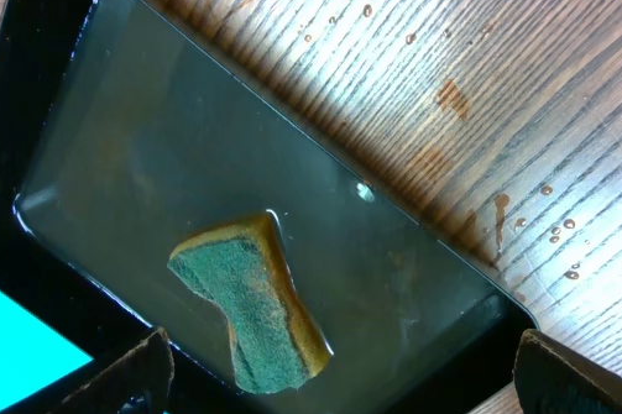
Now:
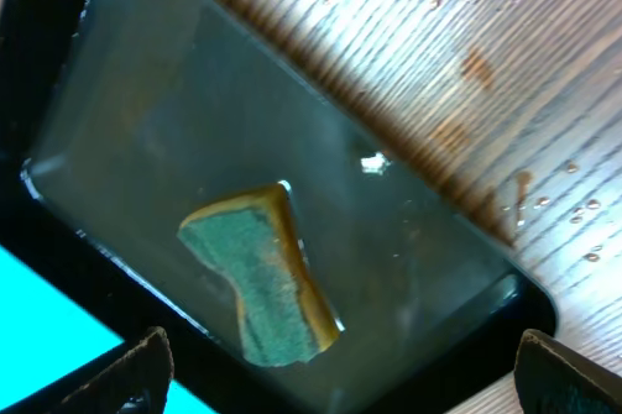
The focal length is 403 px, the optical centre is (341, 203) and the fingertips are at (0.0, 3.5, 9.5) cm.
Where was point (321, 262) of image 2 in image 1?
[309, 287]
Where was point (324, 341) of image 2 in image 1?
[314, 367]
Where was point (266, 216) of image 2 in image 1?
[254, 245]
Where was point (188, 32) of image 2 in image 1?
[173, 70]
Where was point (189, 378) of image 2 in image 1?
[180, 411]
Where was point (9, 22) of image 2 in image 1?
[0, 64]
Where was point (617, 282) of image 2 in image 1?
[597, 298]
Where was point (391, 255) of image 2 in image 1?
[377, 279]
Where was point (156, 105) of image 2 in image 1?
[143, 140]
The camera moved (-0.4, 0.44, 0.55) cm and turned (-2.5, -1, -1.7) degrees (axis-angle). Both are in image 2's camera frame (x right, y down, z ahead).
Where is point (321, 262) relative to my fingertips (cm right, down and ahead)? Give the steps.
Same point in image 1: (309, 287)
Lens distortion: small
Without the rotation = (309, 287) rotated by (2.5, 1, 1.7) degrees = (314, 268)
Disparity in x = 314 - 321 = -7 px, too small to triangulate
Depth ≈ 22.2 cm
Right of the camera = (x - centre x) * depth / focal length = (321 - 341) * 22.2 / 403 = -1.1 cm
Down from the camera = (y - centre y) * depth / focal length = (262 - 203) * 22.2 / 403 = 3.3 cm
Offset = (right, down, depth) - fingertips = (-1.1, 3.3, 22.2) - (0.0, 3.5, 9.5) = (-1.1, -0.2, 12.7) cm
Between the fingers? no
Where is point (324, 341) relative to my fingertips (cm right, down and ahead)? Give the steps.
Same point in image 1: (314, 367)
Lens distortion: small
Without the rotation = (314, 367) rotated by (2.5, 1, 1.7) degrees = (317, 346)
Disparity in x = 317 - 324 = -7 px, too small to triangulate
Depth ≈ 21.7 cm
Right of the camera = (x - centre x) * depth / focal length = (324 - 341) * 21.7 / 403 = -0.9 cm
Down from the camera = (y - centre y) * depth / focal length = (341 - 203) * 21.7 / 403 = 7.4 cm
Offset = (right, down, depth) - fingertips = (-0.9, 7.4, 21.7) - (0.0, 3.5, 9.5) = (-0.9, 3.9, 12.2) cm
Between the fingers? no
